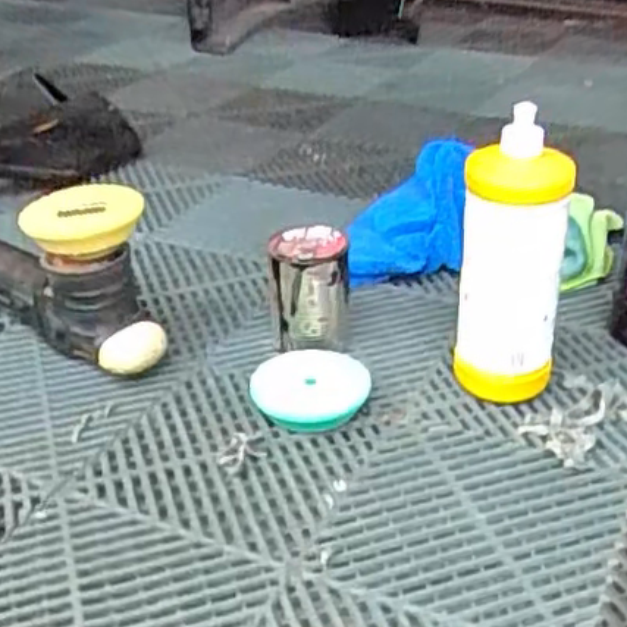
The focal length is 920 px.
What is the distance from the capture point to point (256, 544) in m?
0.653

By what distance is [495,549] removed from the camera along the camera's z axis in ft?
2.060

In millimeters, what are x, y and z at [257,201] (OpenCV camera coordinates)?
(-71, -144, 1200)

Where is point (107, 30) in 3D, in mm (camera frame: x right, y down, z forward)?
(-444, -613, 2039)

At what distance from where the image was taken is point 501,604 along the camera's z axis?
585 mm

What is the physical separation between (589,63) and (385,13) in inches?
47.71

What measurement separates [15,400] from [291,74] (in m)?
1.251

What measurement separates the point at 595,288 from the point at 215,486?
45.6 centimetres

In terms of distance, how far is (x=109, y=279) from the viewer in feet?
2.546

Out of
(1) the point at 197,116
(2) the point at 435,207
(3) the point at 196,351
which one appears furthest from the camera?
(1) the point at 197,116

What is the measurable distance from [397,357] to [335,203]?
36.0 cm

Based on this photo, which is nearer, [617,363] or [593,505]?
[593,505]

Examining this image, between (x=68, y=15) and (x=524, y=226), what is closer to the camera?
(x=524, y=226)

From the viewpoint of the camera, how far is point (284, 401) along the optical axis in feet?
2.509

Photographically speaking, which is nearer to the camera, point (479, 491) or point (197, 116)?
point (479, 491)

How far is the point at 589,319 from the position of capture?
35.27 inches

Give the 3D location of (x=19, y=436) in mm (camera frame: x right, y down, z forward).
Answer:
(-238, 101, 761)

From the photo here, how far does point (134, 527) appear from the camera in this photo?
0.662 m

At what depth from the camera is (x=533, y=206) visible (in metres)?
0.686

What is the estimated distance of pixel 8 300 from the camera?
88.2 cm

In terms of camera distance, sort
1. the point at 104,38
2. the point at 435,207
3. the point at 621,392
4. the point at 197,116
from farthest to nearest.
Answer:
the point at 104,38, the point at 197,116, the point at 435,207, the point at 621,392

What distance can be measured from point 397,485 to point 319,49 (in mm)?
1371

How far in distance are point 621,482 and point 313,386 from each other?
0.252m
